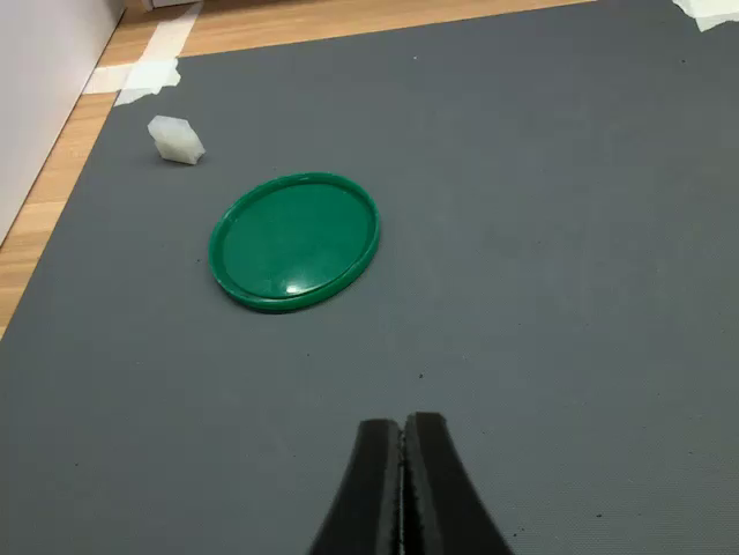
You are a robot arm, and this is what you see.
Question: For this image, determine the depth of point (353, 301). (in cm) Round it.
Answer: 32 centimeters

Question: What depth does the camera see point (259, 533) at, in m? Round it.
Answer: 0.26 meters

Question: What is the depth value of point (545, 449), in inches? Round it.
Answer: 10 inches

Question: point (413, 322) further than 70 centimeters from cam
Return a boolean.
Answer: false

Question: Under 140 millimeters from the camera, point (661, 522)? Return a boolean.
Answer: false

